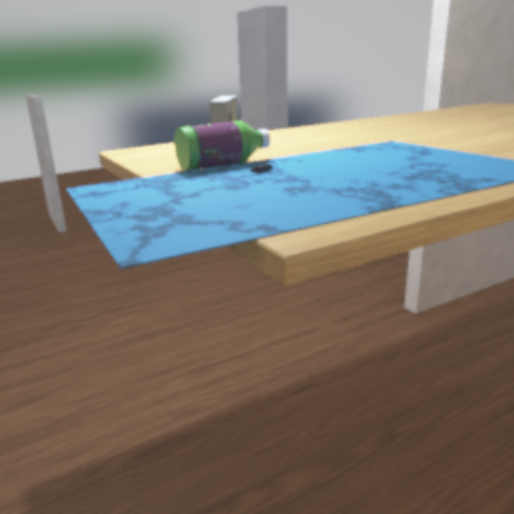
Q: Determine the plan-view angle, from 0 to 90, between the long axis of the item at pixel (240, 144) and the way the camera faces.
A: 62 degrees
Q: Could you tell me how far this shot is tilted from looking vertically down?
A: 67 degrees
